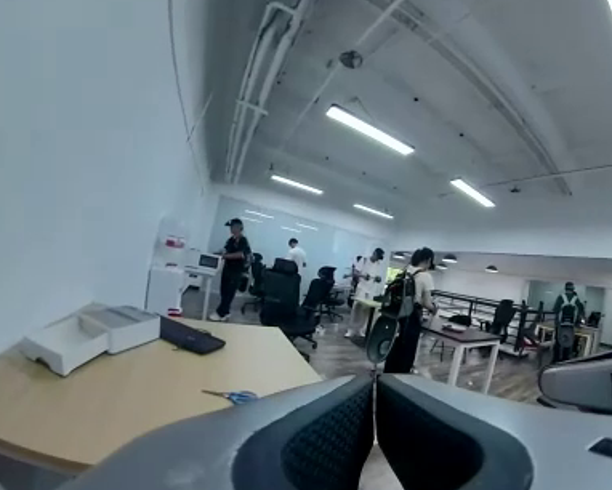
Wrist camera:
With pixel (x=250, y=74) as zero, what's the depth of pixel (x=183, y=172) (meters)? Approx. 0.58 metres.
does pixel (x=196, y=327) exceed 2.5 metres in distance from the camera No.
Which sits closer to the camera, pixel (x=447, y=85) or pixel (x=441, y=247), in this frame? Pixel (x=447, y=85).
